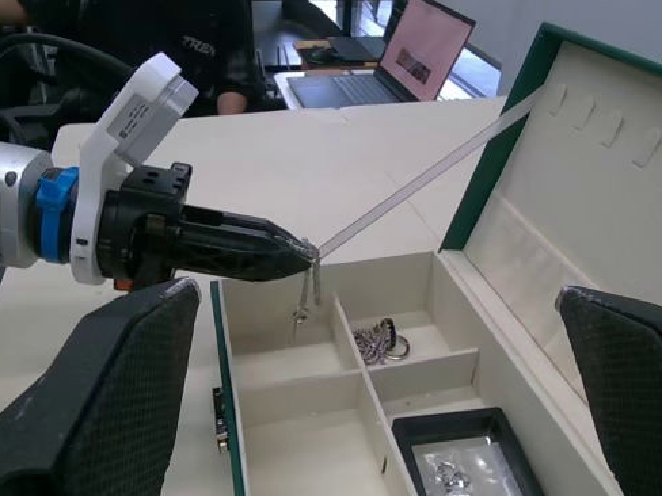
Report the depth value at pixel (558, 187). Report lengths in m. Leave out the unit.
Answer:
0.323
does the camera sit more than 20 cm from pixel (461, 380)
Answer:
Yes
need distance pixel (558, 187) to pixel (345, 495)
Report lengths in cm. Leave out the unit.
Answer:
21.8
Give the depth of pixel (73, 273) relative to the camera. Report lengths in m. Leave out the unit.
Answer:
0.263
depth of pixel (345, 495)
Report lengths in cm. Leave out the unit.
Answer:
28.8
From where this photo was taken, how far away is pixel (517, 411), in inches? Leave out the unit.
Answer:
11.7
